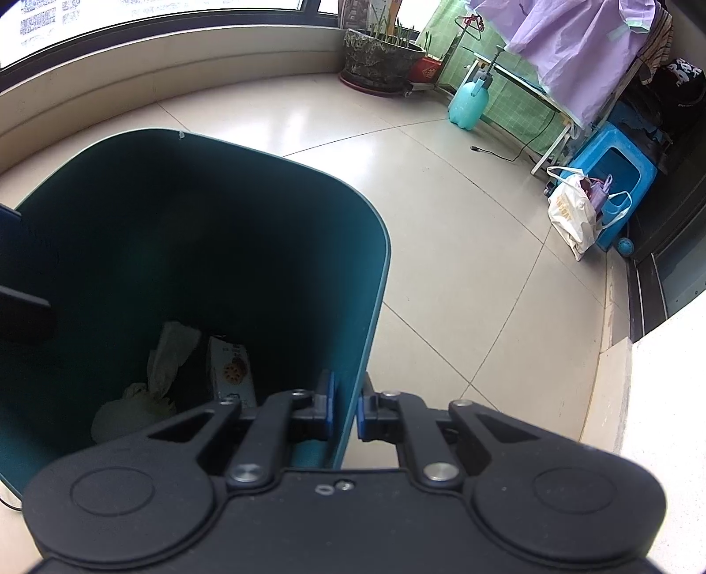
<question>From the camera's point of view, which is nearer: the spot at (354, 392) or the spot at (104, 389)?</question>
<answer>spot at (354, 392)</answer>
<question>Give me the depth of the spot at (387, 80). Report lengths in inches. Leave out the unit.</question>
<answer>38.8</answer>
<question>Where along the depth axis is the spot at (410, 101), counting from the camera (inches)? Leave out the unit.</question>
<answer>42.1</answer>
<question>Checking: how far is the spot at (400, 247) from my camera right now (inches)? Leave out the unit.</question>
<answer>22.5</answer>
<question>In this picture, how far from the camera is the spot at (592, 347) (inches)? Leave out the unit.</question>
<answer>23.4</answer>
